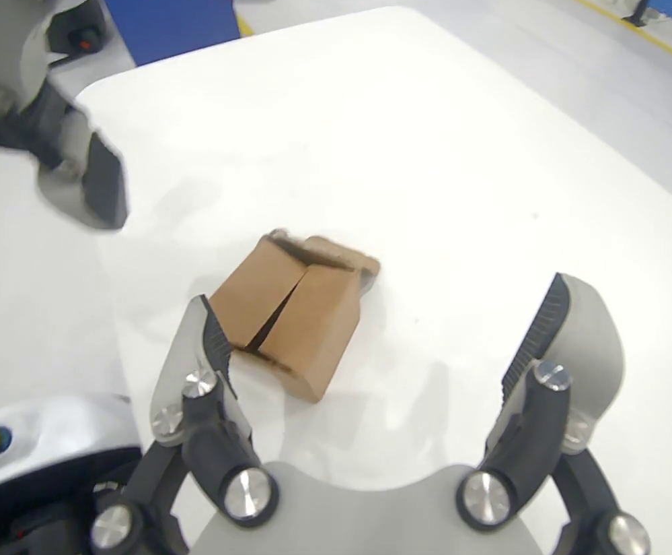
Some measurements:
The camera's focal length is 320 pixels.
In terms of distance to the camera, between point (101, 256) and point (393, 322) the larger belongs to point (101, 256).
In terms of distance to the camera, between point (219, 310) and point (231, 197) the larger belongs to point (231, 197).
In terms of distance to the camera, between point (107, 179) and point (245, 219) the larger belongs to point (245, 219).
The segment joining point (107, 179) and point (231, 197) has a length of 19 cm.
